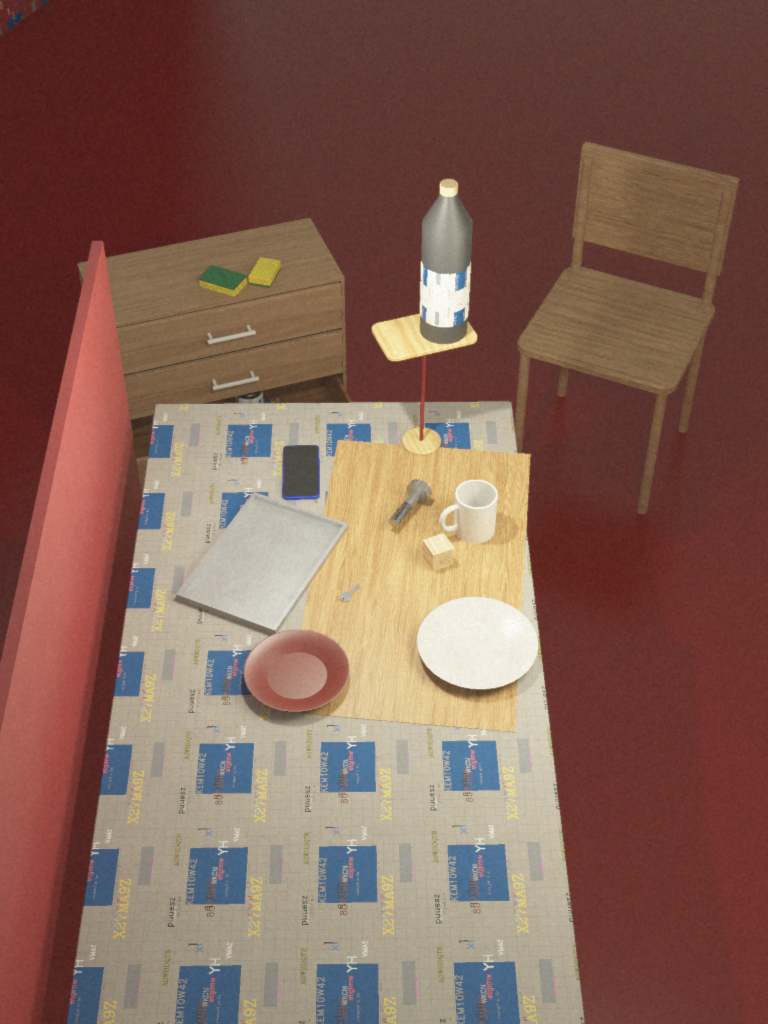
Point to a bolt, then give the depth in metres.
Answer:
(415, 495), 2.785 metres

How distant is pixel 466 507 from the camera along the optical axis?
2.685m

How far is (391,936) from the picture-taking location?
2.172 meters

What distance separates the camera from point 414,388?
4.535 metres

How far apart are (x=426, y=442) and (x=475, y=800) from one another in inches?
32.87

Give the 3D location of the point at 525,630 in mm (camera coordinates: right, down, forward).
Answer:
(244, 205, 2570)

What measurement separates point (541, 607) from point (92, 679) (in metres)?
1.583

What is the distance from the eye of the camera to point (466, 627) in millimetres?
2591

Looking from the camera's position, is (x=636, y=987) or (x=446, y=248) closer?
(x=446, y=248)

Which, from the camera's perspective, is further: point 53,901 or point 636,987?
point 636,987

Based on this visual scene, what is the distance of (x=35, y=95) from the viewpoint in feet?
19.017

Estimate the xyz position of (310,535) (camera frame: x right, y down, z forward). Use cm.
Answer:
(-13.6, 4.3, 275.1)

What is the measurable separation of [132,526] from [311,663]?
0.715 m

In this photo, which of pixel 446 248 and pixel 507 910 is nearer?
pixel 507 910

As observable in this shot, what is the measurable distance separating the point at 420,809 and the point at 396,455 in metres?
0.821

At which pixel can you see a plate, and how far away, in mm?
(296, 670), 2521 mm

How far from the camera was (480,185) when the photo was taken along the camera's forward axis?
5.347m

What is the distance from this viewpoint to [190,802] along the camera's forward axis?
7.666ft

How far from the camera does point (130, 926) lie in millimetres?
2182
